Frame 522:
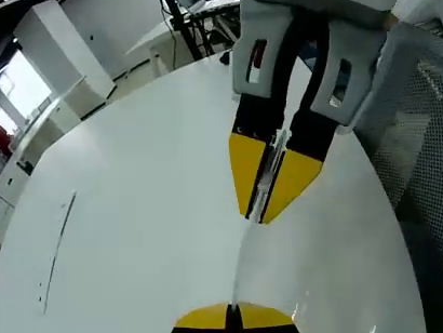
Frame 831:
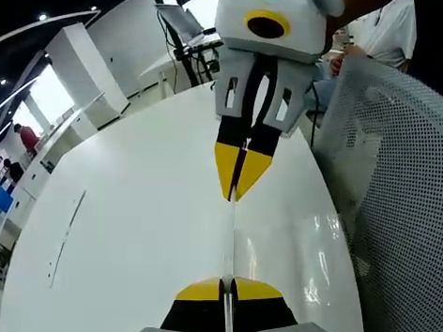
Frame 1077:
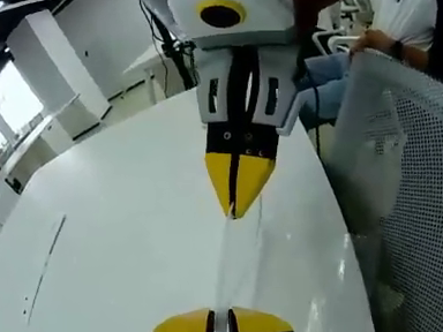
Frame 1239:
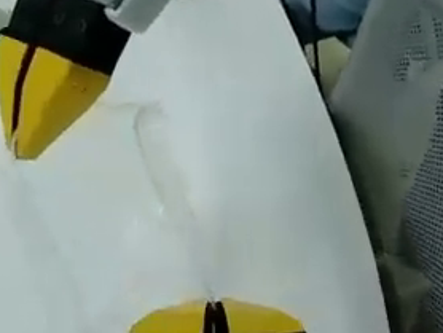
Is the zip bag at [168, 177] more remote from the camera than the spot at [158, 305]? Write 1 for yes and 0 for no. 1
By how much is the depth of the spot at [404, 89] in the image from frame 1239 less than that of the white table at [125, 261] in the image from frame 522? 4.8 cm.
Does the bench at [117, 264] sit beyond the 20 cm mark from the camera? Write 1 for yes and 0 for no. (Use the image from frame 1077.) 1
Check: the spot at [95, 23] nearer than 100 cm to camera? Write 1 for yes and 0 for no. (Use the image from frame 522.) 0
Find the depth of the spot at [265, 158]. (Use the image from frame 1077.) Around 16.9 cm.
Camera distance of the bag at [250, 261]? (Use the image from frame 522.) Around 22.4 cm.
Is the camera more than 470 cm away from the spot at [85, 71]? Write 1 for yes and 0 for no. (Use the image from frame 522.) 0
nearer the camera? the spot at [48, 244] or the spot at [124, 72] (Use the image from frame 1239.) The spot at [48, 244].
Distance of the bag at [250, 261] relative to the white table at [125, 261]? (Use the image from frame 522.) Around 18.2 cm.
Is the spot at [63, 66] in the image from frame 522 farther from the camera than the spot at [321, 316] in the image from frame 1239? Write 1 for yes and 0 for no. 1
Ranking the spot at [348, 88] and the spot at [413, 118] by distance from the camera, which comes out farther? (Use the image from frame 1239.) The spot at [348, 88].
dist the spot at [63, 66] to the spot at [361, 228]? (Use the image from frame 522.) Around 432.2 cm.
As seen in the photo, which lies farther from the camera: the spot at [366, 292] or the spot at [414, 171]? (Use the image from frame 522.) The spot at [414, 171].
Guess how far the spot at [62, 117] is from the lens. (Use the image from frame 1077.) Around 339.0 cm.
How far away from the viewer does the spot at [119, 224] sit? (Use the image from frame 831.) Around 33.3 cm.
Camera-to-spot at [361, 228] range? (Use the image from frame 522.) Around 19.3 cm.
